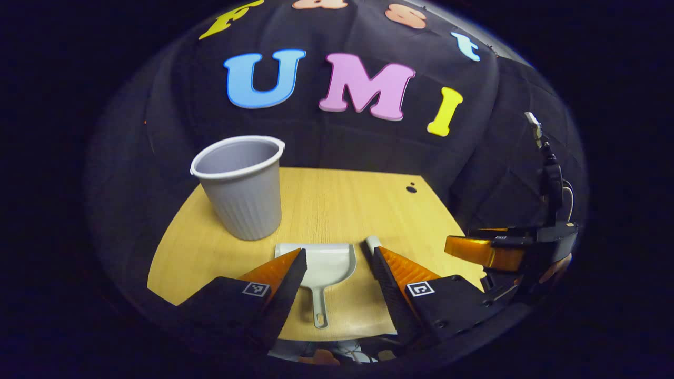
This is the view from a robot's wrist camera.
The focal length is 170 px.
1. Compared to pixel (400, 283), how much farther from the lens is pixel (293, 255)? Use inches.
2.0
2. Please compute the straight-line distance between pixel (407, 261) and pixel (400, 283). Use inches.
1.2
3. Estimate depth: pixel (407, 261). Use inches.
4.1
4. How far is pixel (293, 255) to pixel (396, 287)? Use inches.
3.5
